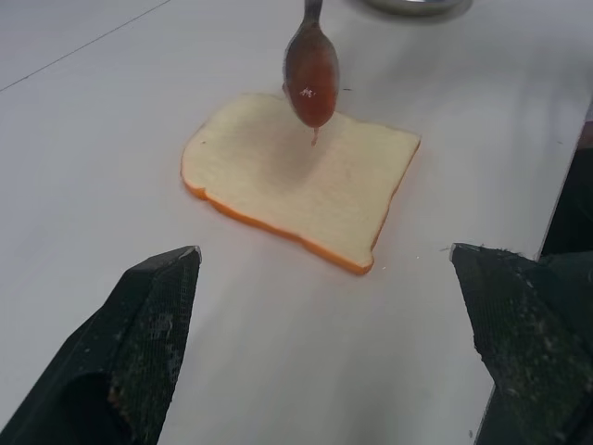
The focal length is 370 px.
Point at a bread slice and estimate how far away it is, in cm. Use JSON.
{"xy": [306, 186], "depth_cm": 21.7}
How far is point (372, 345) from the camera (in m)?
0.171
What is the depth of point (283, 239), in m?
0.205
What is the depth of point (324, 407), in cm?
15.5
